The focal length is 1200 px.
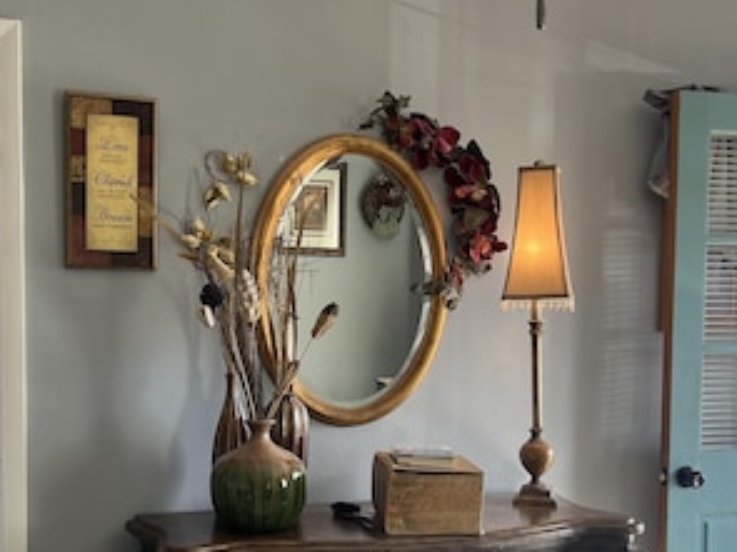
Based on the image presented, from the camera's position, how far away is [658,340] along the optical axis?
3.50 m

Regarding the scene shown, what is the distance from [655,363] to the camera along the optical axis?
138 inches

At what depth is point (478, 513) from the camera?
8.81 ft

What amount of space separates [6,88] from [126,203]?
1.22 ft

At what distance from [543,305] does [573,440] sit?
1.54 ft

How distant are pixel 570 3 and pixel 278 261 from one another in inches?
43.9

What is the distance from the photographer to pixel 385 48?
318 centimetres

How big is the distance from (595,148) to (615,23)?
13.8 inches

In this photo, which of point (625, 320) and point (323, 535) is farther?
point (625, 320)

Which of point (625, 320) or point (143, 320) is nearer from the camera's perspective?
point (143, 320)

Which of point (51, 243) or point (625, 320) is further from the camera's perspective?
point (625, 320)

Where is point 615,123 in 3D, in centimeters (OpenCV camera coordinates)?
(70, -42, 346)

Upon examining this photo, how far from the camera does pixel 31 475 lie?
9.25 feet

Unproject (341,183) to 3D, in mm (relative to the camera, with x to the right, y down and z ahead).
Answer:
(-72, -234, 3124)

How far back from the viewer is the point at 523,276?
312 centimetres

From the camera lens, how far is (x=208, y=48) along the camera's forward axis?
3003 mm

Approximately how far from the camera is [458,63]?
129 inches

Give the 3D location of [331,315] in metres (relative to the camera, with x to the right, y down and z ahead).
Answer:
(-0.09, 0.10, 3.00)

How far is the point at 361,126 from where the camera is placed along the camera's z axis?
3153mm

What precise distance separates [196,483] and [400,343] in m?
0.66

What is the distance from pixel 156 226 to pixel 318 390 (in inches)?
23.3
